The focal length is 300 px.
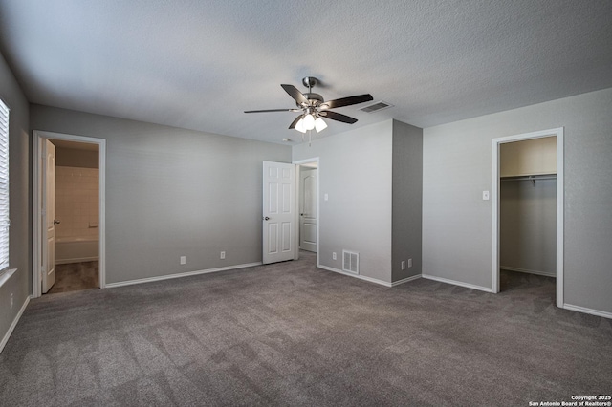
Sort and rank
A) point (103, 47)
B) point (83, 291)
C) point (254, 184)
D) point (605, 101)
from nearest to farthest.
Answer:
point (103, 47) < point (605, 101) < point (83, 291) < point (254, 184)

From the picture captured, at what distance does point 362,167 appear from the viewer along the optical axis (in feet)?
16.2

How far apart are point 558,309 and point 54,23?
561cm

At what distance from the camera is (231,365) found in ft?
7.50

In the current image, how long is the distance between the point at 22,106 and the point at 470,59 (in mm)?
4840

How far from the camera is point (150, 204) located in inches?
188

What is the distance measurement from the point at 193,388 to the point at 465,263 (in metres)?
4.03

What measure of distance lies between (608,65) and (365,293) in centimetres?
346

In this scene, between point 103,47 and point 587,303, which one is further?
point 587,303

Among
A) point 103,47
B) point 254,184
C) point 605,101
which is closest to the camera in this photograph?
point 103,47

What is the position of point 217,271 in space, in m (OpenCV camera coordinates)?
(-1.59, 1.23, 5.39)

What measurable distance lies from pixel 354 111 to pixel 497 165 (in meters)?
2.14

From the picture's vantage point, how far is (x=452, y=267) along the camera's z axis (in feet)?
15.3

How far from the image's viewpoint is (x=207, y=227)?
537 cm

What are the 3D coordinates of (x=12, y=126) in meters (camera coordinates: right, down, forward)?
(-2.99, -0.78, 3.05)

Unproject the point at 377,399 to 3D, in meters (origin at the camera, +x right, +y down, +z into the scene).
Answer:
(0.45, 1.25, 1.90)

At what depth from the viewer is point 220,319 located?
10.5 feet

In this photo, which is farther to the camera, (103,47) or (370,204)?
(370,204)

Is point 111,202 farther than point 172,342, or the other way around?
point 111,202

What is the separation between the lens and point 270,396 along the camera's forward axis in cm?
192

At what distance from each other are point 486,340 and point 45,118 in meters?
5.77

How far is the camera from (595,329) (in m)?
2.96

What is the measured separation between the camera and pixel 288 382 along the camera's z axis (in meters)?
2.07
